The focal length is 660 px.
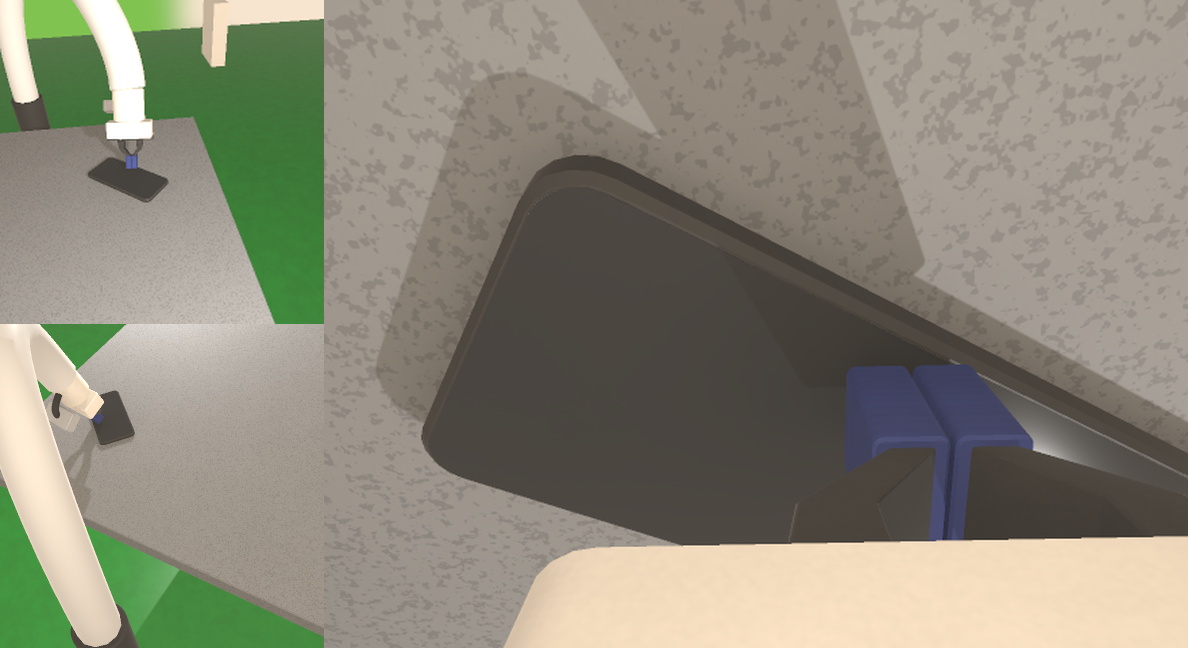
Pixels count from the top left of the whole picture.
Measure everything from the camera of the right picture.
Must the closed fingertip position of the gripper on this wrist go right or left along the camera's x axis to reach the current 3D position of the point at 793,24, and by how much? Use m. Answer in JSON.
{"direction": "left", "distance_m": 0.022}

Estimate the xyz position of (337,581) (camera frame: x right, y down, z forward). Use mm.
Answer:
(-109, 67, 172)

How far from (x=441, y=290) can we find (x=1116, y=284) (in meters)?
0.119

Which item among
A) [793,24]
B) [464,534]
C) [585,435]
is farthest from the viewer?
[464,534]

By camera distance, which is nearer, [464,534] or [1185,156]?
[1185,156]

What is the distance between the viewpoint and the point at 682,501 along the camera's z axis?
14.1cm

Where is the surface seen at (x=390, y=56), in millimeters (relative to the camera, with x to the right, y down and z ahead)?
(-50, -36, 90)

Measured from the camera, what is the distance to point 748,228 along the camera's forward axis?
109mm

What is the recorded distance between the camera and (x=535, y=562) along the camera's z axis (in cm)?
16.9

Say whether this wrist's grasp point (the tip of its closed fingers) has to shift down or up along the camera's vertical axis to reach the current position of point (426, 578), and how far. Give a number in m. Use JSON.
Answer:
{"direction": "down", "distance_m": 0.049}

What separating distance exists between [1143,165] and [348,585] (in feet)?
0.670

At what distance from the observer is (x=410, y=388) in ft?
0.424

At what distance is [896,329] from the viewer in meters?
0.113

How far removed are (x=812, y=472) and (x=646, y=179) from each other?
7.0 centimetres

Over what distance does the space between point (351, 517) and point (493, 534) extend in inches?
1.26

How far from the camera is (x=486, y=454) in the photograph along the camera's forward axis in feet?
0.426

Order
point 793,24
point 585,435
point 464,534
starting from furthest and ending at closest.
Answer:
point 464,534 → point 585,435 → point 793,24

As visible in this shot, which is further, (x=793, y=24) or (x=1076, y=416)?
(x=1076, y=416)

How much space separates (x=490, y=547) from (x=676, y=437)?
0.231 ft

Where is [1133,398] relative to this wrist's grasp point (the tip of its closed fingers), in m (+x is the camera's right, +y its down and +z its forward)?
(0.051, -0.001, 0.017)

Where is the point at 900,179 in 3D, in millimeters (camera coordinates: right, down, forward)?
(23, -23, 104)

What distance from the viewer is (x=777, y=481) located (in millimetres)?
137

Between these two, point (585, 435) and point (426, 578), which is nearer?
point (585, 435)

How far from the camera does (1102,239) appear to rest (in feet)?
0.366

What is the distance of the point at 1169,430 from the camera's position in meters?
0.143

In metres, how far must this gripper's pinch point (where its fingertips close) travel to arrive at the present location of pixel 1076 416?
0.036

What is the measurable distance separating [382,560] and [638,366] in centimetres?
10.3
